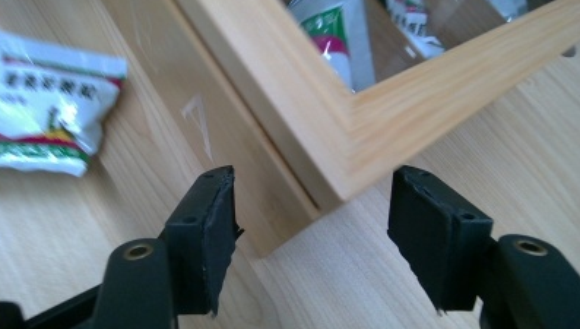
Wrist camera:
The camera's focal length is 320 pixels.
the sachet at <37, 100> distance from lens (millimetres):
145
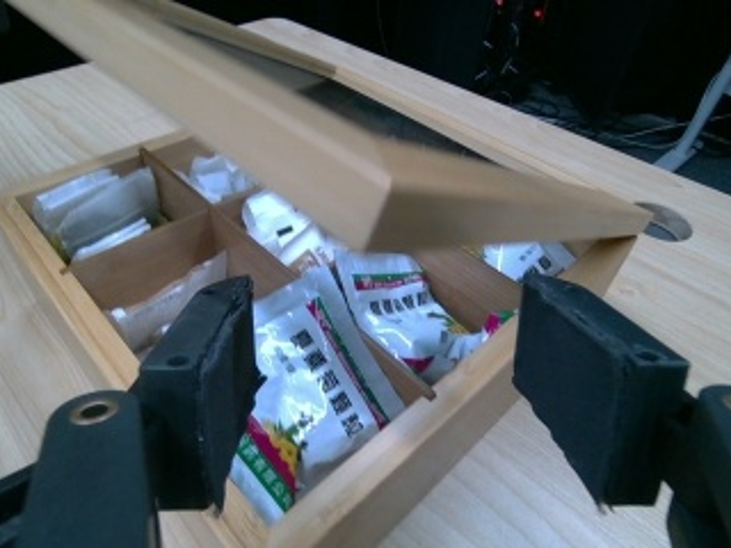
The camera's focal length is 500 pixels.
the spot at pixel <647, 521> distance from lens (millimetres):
223
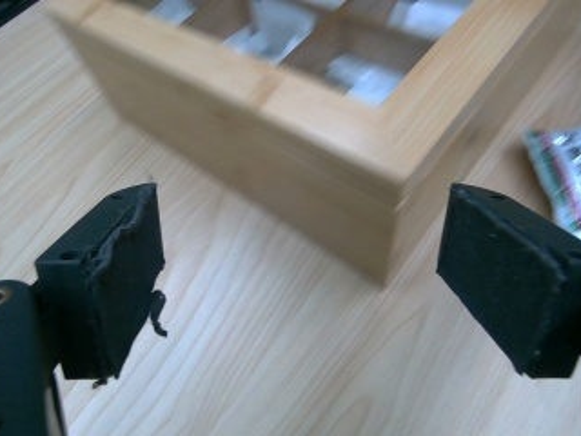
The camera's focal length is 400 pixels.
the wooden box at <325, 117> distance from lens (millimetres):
140
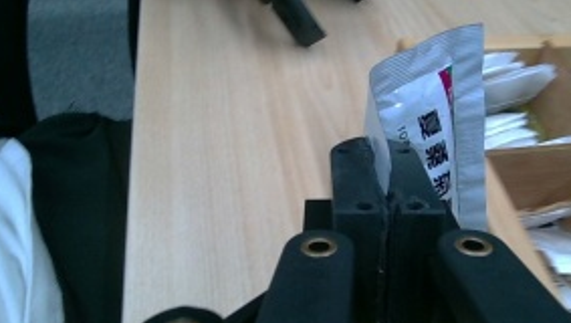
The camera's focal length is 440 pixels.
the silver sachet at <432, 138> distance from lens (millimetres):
103
